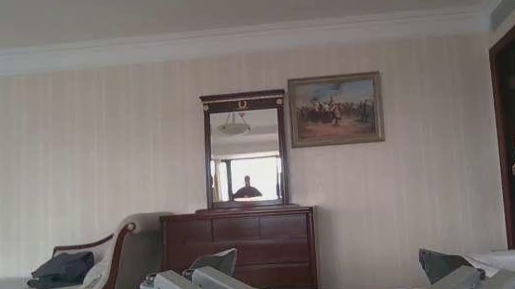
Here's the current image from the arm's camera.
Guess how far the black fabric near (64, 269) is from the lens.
Depth: 284.8 cm.
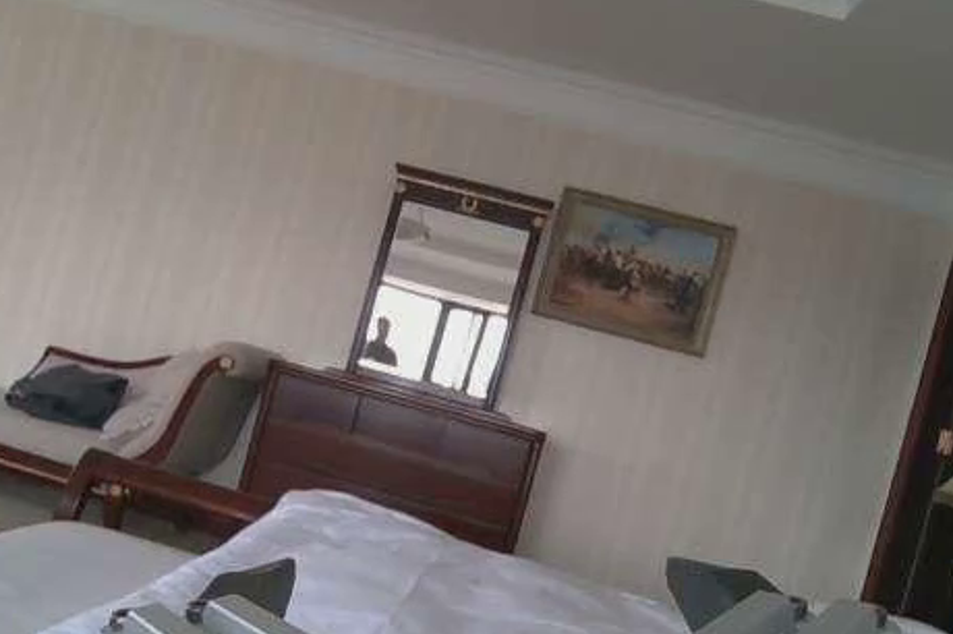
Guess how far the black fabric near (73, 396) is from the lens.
Depth: 330.9 cm.
